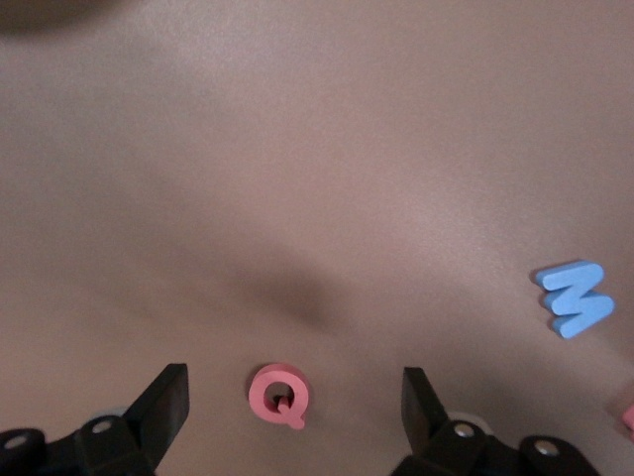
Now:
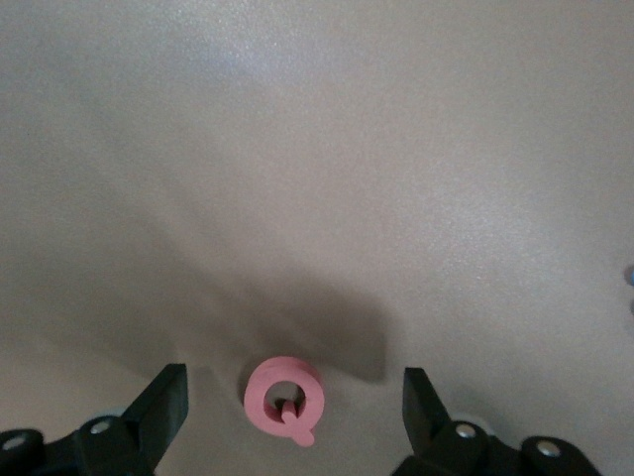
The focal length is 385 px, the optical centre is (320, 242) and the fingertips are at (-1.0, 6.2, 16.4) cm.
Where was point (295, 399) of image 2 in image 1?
[288, 395]
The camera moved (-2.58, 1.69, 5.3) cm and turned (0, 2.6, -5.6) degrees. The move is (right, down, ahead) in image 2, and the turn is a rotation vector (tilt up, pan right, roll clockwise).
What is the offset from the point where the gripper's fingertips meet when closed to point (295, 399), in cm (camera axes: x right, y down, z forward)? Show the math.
In image 1: (288, 395)
Lens distortion: small
With the camera's turn undone = (288, 395) rotated by (0, -2.6, 5.6) degrees = (255, 391)
Parallax in x = 255 - 295 = -40 px
Pixels from centre = 255 - 320 = -65 px
Depth = (focal length * move right - pixels from centre * move ahead) / parallax = (385 * (-2.58) - (-65) * 5.3) / (-40) = (-993.3 - (-344.5)) / (-40) = -648.8 / (-40) = 16.2 cm
Right of the camera = (x - centre x) * depth / focal length = (295 - 320) * 16.2 / 385 = -1.1 cm
Down from the camera = (y - centre y) * depth / focal length = (399 - 242) * 16.2 / 385 = 6.6 cm
From the fingertips = (right, down, depth) - fingertips = (-1.1, 6.6, 16.2) - (-1.0, 6.2, 16.4) = (-0.1, 0.4, -0.2) cm
Would closing now pinch that exact spot? yes
